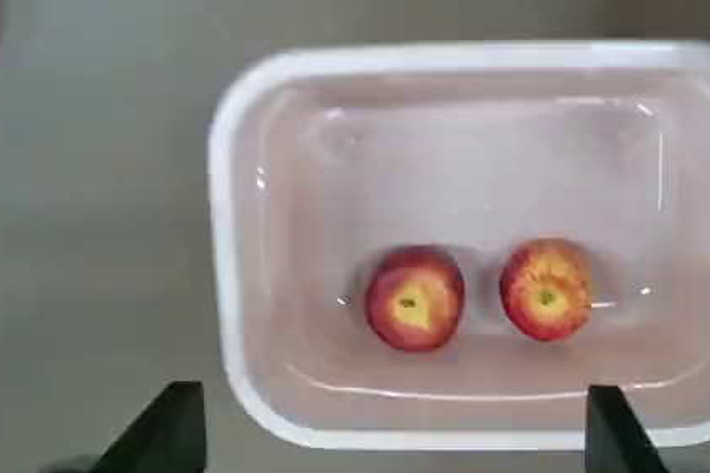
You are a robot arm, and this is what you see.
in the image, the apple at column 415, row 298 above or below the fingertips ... Above.
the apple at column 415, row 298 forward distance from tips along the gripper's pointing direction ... 293 mm.
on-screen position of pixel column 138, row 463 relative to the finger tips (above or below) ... Below.
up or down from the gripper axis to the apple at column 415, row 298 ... Down.
